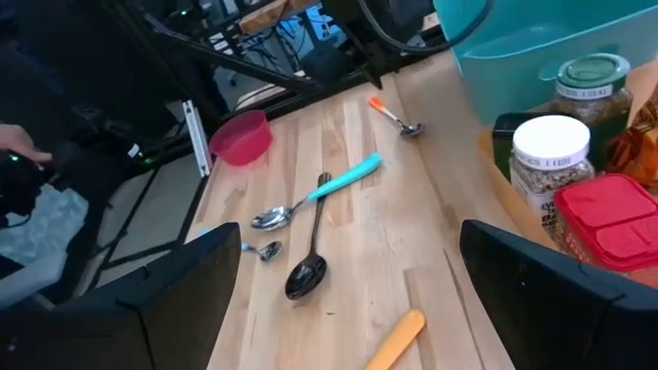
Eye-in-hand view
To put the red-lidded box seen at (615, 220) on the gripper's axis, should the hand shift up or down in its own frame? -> down
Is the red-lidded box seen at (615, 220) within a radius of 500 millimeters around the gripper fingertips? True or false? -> true
